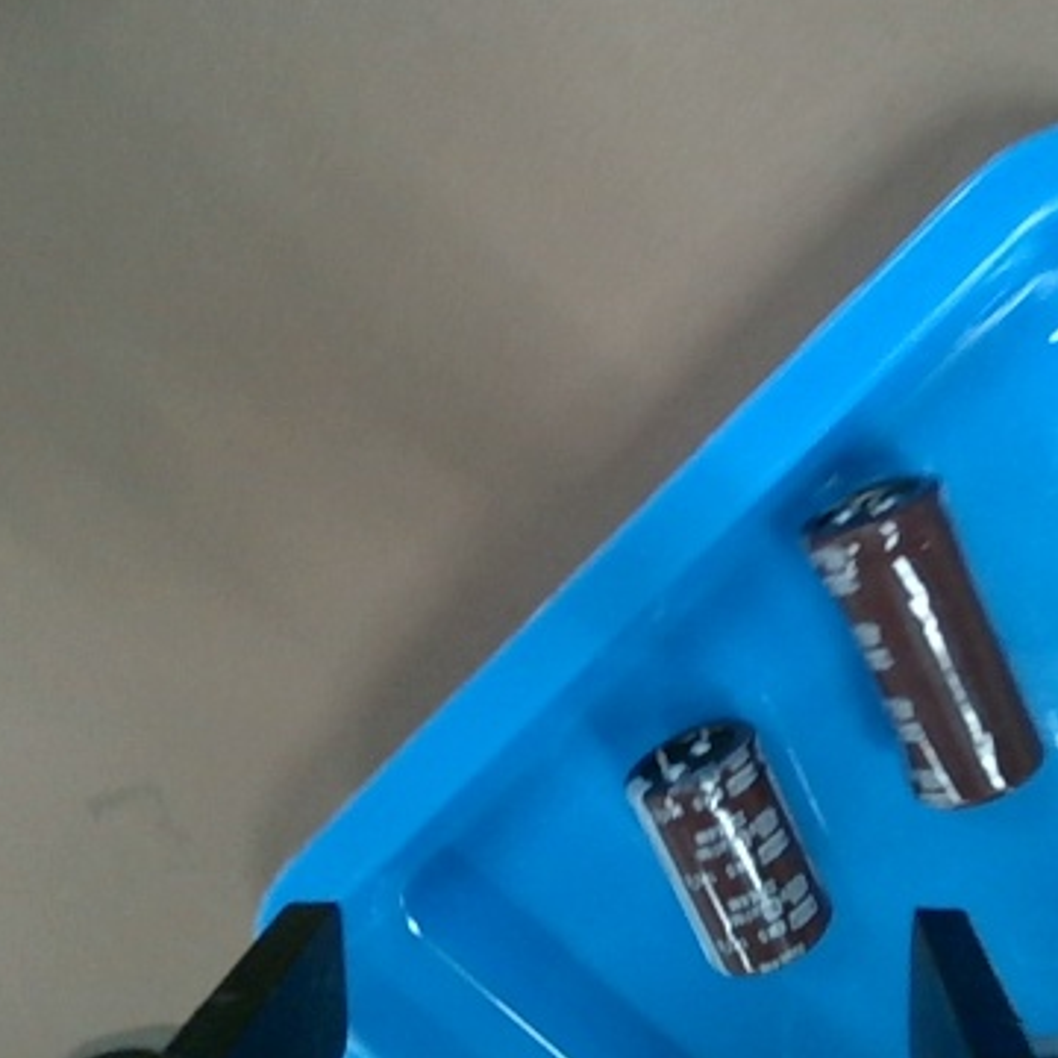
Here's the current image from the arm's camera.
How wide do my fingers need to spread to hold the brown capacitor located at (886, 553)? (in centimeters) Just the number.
2.3
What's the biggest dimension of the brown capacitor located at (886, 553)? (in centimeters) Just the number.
6.4
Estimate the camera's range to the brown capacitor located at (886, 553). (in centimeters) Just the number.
21.0
